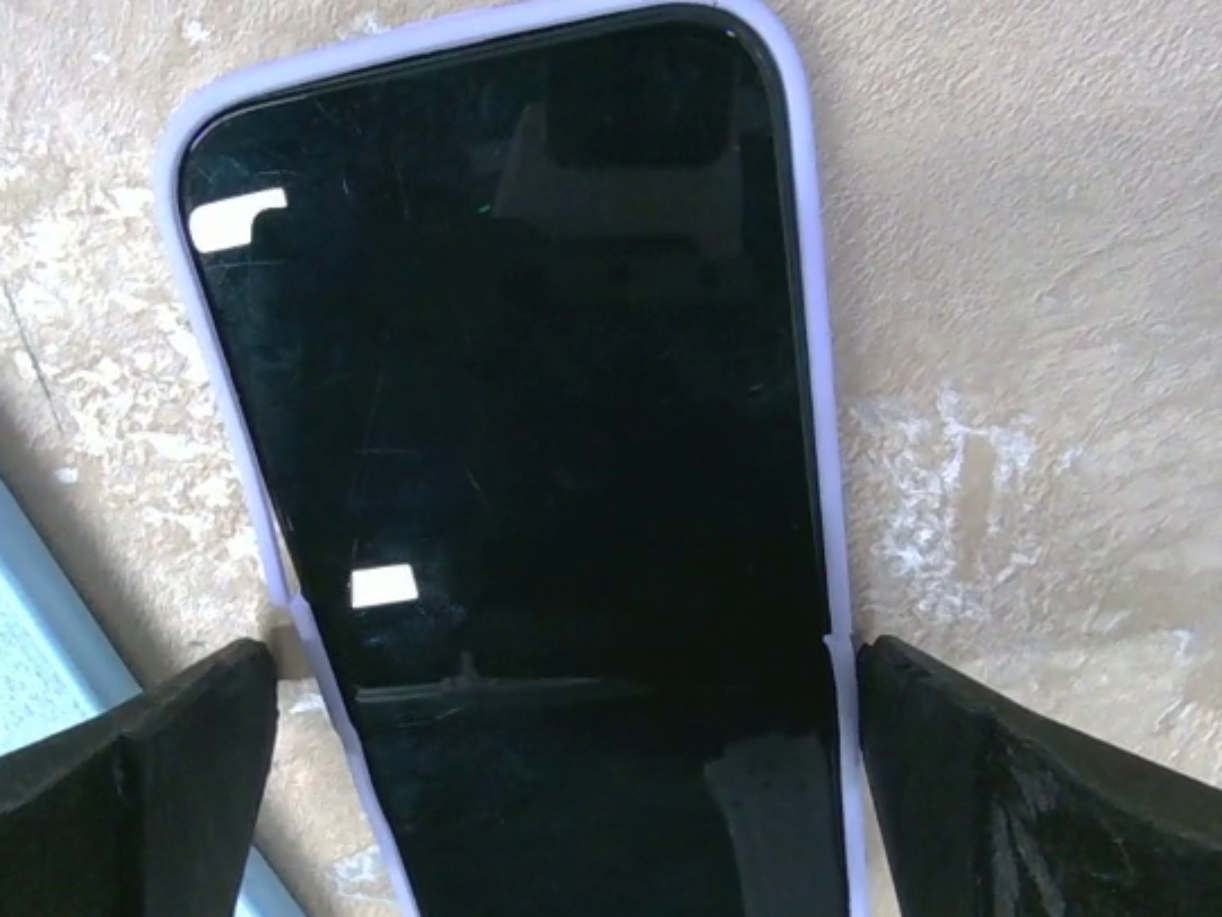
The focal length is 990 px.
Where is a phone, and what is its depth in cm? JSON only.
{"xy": [489, 202], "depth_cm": 11.2}
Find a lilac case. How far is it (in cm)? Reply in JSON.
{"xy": [387, 53], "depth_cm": 10.5}
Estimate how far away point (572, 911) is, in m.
0.160
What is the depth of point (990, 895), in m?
0.101
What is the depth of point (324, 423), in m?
0.123
